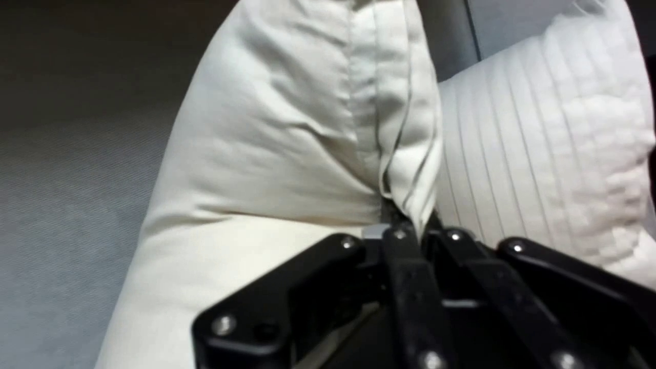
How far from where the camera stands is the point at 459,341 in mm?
81

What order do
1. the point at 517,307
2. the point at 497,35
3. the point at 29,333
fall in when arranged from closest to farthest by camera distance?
the point at 517,307 → the point at 29,333 → the point at 497,35

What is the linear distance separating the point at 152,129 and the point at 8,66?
11.4cm

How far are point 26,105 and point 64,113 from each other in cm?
2.6

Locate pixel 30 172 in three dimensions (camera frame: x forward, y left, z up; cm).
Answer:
(29.7, 23.7, 1.0)

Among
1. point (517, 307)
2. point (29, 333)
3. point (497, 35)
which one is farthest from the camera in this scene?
point (497, 35)

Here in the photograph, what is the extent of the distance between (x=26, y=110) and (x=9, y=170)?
1.98 inches

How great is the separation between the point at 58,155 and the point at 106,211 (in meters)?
0.058

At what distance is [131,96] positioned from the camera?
0.336 m

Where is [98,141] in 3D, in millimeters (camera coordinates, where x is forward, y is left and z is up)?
(320, 198, 37)

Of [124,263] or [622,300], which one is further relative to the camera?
[124,263]

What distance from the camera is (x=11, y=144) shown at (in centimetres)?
29.5

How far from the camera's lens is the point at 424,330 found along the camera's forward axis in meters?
0.075

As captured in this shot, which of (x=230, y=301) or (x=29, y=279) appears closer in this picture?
(x=230, y=301)

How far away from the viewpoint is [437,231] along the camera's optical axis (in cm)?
13.4

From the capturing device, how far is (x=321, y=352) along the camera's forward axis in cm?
11.3

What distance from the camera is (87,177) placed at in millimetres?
313

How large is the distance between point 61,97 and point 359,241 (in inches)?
12.37

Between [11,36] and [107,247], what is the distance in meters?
0.186

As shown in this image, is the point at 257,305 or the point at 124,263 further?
the point at 124,263

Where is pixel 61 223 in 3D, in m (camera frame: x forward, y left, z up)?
(0.300, 0.215, -0.031)

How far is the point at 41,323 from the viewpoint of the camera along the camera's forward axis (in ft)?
0.935

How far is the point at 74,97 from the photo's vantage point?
1.041ft
